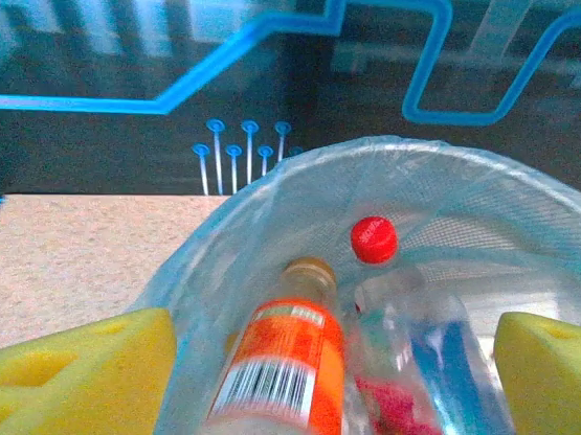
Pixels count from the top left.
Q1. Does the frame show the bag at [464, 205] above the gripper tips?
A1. yes

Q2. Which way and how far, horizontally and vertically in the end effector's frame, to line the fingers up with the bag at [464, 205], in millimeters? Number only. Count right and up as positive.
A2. [82, -56]

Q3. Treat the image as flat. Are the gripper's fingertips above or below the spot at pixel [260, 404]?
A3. above

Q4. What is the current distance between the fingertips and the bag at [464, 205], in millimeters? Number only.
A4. 184

